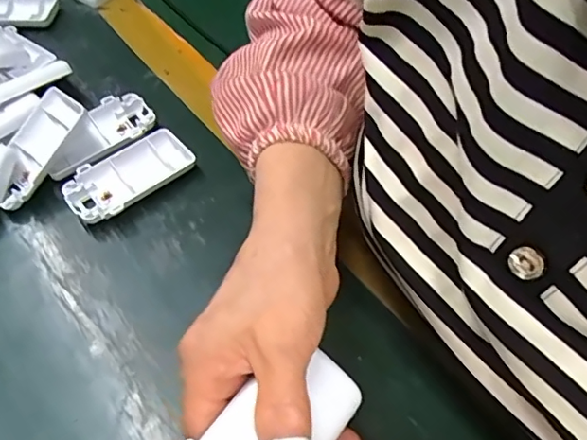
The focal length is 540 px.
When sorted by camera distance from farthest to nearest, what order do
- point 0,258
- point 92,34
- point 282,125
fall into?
point 92,34
point 0,258
point 282,125

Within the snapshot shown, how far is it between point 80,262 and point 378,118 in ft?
0.726

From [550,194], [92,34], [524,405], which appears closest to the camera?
[550,194]

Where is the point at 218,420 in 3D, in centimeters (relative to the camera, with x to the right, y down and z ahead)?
(-3.2, 8.4, 22.9)

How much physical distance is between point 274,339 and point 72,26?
43.8 centimetres

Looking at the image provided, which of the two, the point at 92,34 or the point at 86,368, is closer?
the point at 86,368

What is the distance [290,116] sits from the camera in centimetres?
28.9

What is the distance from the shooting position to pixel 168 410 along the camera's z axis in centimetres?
30.3

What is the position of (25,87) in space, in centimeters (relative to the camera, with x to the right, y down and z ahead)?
(-21.7, -10.8, 41.4)

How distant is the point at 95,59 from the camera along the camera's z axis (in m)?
0.477

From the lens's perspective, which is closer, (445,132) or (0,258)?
(445,132)

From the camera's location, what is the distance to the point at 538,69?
0.197 meters

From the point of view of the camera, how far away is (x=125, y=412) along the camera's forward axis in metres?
0.301

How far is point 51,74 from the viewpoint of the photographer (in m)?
0.423

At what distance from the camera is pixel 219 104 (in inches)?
11.98

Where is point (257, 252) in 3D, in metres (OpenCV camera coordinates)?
(-0.017, 0.014, 0.239)

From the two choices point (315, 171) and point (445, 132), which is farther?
point (315, 171)

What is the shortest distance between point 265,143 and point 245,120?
19 millimetres

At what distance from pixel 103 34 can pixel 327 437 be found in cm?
42.4

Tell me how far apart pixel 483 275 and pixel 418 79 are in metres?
0.093

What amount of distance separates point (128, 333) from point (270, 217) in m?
0.139

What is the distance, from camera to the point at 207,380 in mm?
228

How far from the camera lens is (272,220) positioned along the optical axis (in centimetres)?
25.0
